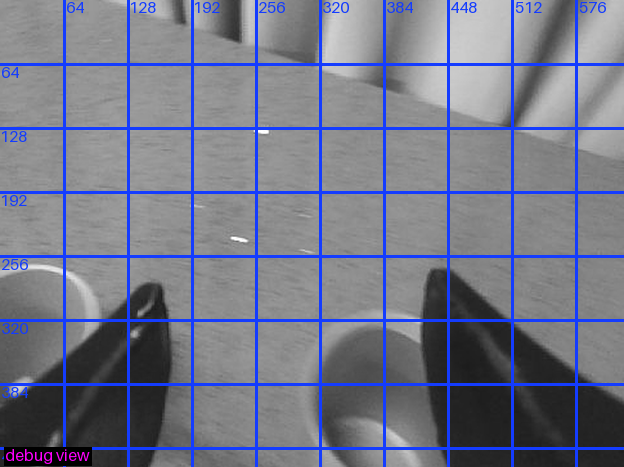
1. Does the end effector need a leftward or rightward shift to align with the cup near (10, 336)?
left
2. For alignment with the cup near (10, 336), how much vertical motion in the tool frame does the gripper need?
down: 155 mm
